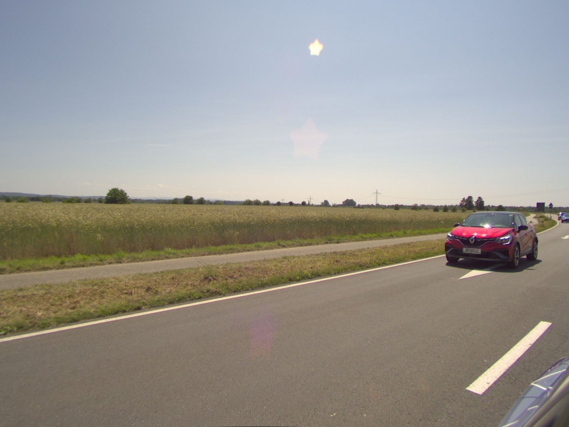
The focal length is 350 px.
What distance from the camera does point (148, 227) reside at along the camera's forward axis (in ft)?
44.3

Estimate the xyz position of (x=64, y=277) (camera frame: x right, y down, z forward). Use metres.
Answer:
(-5.25, 1.48, 8.09)

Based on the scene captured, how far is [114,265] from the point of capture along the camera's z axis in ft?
33.0

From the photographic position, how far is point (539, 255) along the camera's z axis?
43.2 feet

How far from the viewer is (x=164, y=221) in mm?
13905

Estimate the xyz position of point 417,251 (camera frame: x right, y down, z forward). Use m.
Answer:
(4.89, 1.34, 13.44)

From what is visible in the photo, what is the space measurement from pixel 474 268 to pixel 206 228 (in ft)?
33.4

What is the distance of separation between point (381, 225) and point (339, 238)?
287 inches

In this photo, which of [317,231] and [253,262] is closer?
[253,262]

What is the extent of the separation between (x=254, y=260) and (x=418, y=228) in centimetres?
2210

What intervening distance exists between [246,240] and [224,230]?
124cm

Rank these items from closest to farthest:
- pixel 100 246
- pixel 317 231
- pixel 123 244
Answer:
pixel 100 246, pixel 123 244, pixel 317 231

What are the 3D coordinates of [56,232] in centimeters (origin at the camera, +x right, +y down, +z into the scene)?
(-764, 63, 1131)

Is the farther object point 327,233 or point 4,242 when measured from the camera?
point 327,233

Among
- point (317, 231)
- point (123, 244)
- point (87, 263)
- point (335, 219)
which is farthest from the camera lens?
point (335, 219)

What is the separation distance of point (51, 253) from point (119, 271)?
3.71 m

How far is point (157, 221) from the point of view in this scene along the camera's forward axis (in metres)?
14.0

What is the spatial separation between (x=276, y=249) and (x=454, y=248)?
6.56 meters

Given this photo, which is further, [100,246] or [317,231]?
[317,231]

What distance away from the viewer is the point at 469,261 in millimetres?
11357

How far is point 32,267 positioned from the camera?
917 centimetres

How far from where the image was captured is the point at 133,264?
33.9 ft

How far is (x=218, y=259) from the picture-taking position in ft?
37.5
